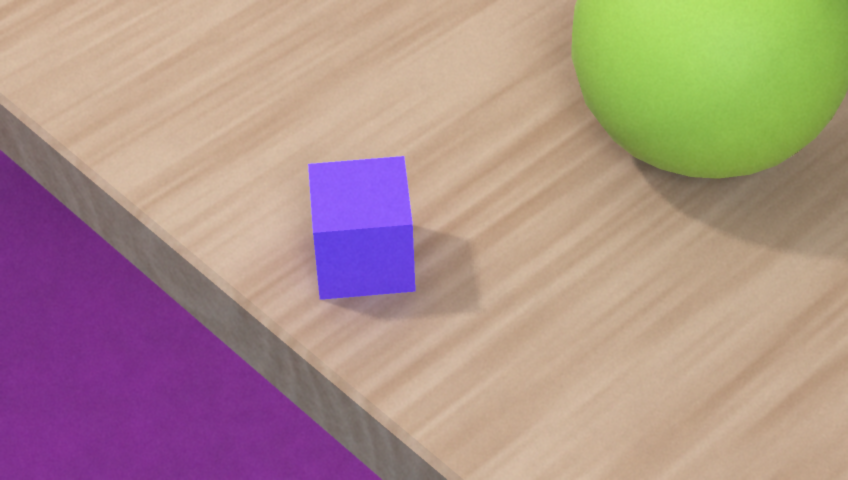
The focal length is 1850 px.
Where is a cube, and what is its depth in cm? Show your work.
Pixel: (362, 227)
Edge pixels: (357, 160), (368, 295)
Span in the image = √((368 − 357)² + (295 − 160)²) = 135 px
Actual span ≈ 3.7 cm
Distance from the camera = focal length × actual span / span in the image = 1850 × 3.7 / 135 = 50.7 cm
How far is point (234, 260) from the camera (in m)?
0.523
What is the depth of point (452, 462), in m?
0.472
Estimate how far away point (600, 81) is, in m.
0.510
